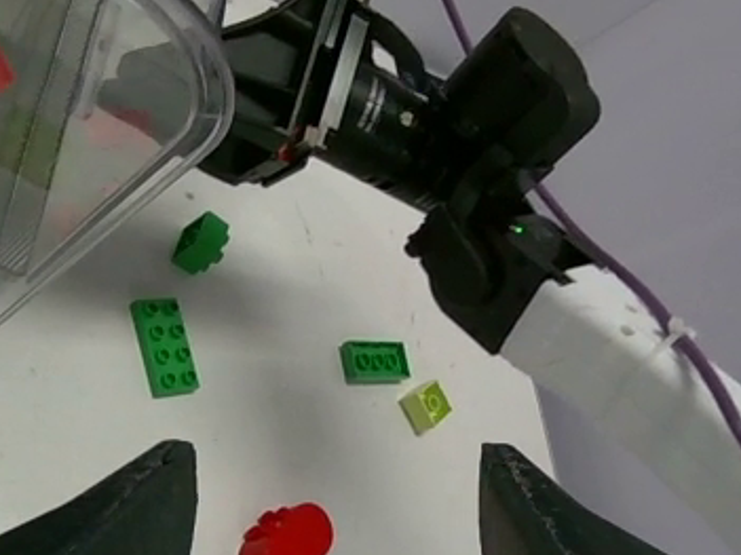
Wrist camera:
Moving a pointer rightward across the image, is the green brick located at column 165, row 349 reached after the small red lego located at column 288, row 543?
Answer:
no
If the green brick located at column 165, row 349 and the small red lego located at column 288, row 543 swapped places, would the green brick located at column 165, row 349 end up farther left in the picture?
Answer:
no
